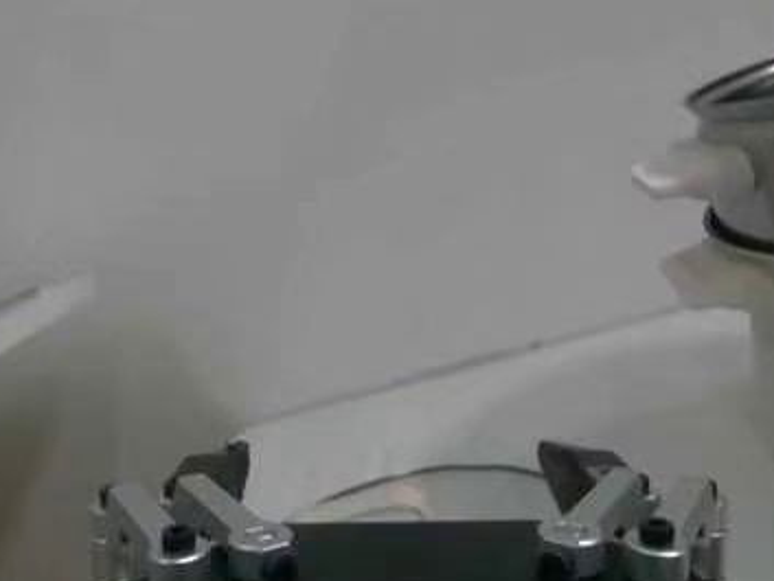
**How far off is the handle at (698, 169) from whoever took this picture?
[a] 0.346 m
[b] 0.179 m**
[a] 0.346 m

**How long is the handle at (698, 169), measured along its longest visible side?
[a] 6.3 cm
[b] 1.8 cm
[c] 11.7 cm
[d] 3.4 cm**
[a] 6.3 cm

